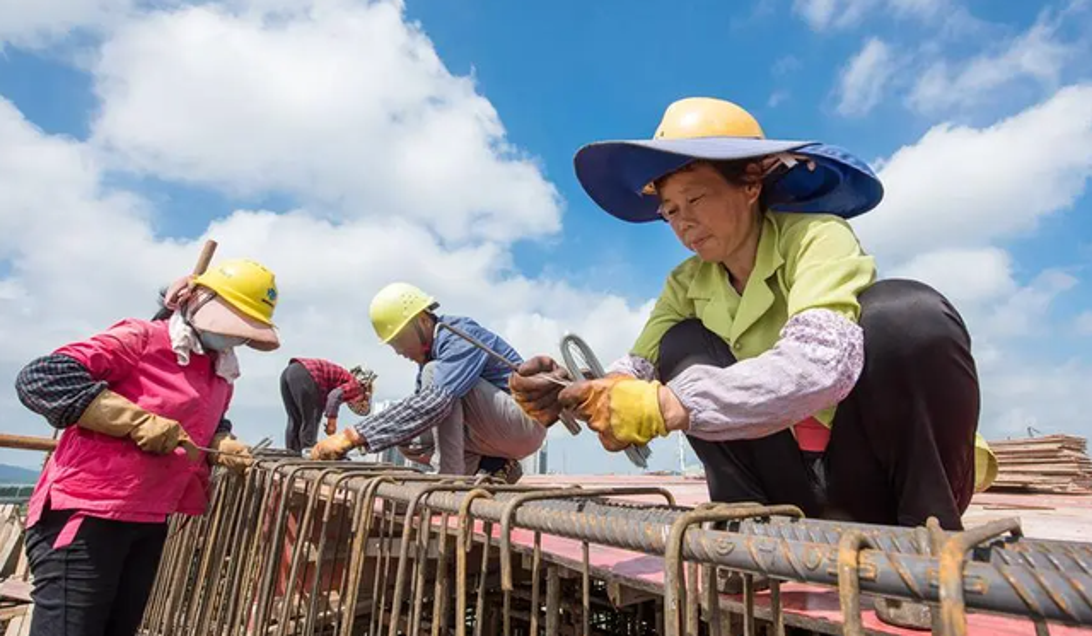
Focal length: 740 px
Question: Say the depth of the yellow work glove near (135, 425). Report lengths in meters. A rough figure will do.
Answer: 2.0 m

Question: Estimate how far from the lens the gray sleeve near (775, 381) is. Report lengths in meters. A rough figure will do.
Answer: 1.1 m

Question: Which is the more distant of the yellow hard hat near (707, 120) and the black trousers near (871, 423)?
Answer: the yellow hard hat

